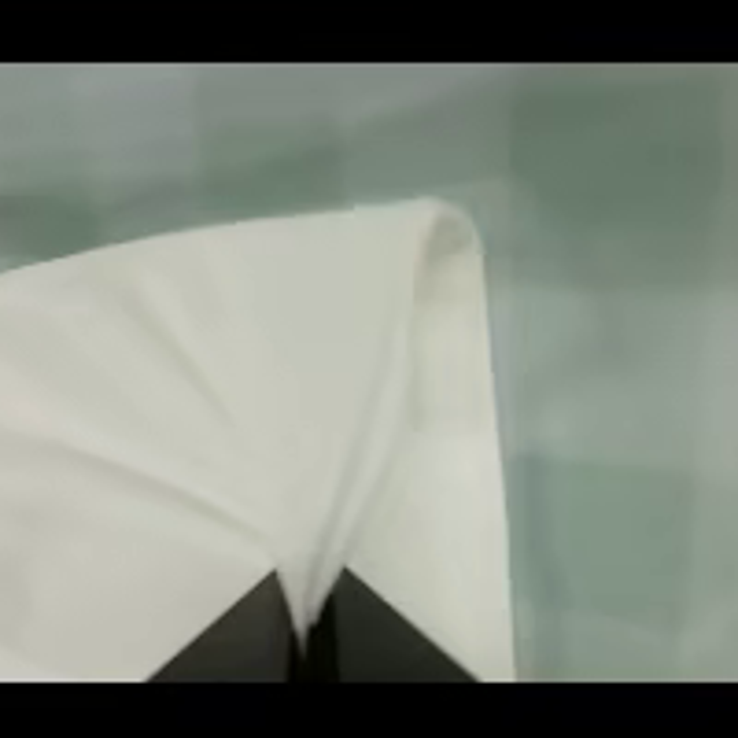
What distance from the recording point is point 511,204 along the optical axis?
0.194m

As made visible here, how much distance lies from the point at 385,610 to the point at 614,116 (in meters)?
0.109

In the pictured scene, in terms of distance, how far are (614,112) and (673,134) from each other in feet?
0.040

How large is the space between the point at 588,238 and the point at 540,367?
32 millimetres

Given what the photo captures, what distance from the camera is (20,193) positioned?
0.257 meters

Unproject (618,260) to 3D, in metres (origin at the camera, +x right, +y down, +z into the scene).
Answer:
(0.053, -0.023, 0.189)

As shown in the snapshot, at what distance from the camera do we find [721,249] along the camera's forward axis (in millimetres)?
179

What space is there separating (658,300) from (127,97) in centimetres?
14.5

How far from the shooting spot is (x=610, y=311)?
0.632 feet

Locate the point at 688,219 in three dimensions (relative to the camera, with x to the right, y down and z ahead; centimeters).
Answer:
(6.4, -3.0, 18.0)

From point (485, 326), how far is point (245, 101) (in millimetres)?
82

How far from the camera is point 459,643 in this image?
22.6 cm

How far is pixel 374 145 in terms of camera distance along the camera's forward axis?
0.203 meters

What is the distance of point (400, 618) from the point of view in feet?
0.515

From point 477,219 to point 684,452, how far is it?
0.070 m

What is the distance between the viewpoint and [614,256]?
0.619 feet

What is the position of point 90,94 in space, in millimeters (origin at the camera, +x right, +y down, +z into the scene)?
(-77, -76, 233)

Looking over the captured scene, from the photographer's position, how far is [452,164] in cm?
19.7
